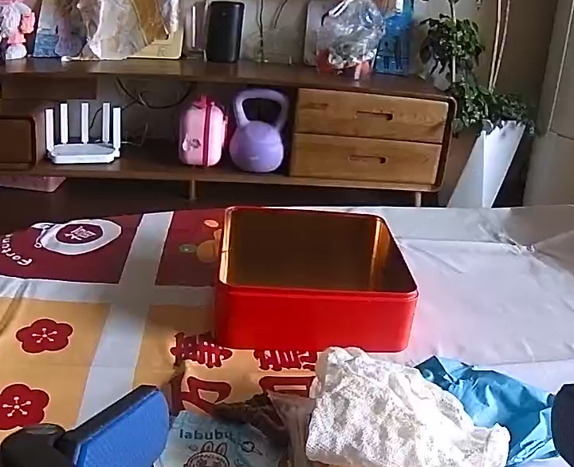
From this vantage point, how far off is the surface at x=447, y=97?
6 feet
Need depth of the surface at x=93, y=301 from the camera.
2 feet
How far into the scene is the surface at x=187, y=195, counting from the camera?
7 feet
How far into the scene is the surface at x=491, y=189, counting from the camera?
7 feet
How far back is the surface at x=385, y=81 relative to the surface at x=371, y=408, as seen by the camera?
5 feet
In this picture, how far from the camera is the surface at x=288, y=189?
7 feet
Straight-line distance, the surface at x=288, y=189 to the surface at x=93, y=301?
5 feet
